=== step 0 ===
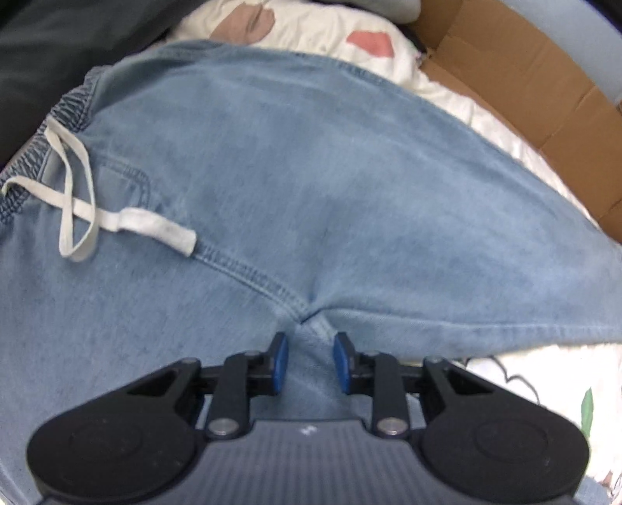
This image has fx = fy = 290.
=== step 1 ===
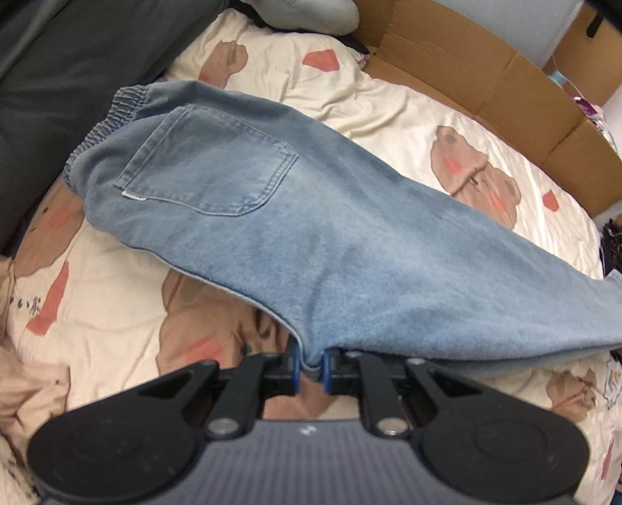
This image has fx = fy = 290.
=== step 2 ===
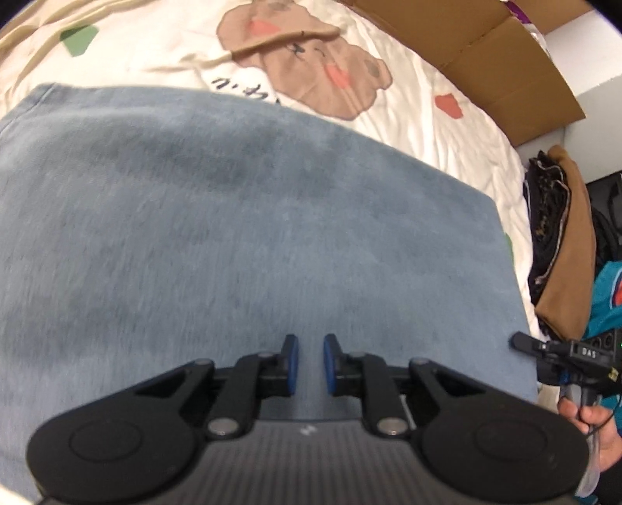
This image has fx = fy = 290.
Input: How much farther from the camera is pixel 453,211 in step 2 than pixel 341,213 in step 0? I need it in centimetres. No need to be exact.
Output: 4 centimeters
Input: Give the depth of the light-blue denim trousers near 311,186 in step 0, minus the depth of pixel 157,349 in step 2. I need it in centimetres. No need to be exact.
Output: 8 centimeters
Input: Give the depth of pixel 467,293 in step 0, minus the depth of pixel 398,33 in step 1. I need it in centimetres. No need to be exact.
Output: -32 centimeters
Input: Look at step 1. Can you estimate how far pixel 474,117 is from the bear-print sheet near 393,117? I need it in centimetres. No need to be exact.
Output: ~32 centimeters
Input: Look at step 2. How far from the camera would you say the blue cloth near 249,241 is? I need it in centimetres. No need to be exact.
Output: ~16 centimeters
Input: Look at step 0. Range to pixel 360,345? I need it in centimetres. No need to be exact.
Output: ~17 centimeters
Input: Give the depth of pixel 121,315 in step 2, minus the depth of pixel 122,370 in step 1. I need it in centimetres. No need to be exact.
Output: -9 centimeters
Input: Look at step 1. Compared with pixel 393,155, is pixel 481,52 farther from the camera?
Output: Yes
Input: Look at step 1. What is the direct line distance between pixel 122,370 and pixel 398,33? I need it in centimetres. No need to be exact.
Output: ~88 centimeters
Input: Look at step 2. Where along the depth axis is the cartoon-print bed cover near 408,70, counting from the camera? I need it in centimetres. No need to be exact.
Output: ~33 centimeters
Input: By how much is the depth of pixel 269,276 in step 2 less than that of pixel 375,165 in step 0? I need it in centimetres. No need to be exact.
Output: 7 centimeters
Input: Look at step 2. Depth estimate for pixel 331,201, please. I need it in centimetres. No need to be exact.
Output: ~19 centimeters
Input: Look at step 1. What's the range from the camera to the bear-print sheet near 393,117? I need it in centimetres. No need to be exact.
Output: ~42 centimeters
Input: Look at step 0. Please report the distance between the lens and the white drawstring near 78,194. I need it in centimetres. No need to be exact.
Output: ~17 centimeters
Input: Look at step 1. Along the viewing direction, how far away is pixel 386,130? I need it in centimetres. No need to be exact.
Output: ~40 centimeters
